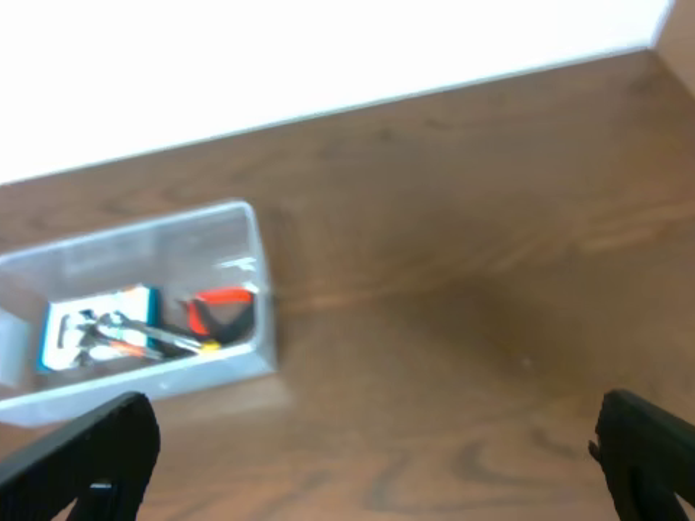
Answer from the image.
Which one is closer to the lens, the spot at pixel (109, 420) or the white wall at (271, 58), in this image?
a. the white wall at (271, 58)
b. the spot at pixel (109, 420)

b. the spot at pixel (109, 420)

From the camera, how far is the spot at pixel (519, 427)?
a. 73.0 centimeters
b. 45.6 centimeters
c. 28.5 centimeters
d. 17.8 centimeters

b. 45.6 centimeters

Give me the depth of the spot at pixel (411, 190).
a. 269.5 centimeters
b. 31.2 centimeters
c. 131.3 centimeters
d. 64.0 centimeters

d. 64.0 centimeters

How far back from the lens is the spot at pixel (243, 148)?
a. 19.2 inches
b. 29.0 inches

b. 29.0 inches

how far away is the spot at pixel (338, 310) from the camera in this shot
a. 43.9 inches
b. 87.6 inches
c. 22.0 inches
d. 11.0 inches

c. 22.0 inches

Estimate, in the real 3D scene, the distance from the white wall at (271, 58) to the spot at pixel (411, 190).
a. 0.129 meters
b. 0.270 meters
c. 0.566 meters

b. 0.270 meters

